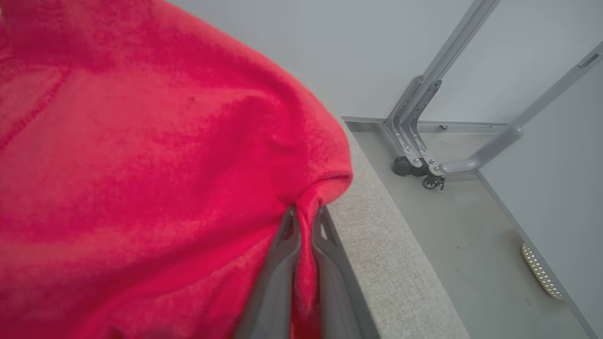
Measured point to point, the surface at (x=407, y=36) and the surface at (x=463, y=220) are 529 mm apart.
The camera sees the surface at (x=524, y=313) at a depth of 547 mm.
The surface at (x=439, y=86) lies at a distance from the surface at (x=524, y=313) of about 655 mm.
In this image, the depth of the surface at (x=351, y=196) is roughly 174 mm.
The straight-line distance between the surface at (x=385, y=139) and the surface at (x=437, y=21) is 348 mm.
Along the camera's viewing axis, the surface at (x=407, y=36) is 560 mm out.
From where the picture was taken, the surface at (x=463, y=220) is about 676 mm away.
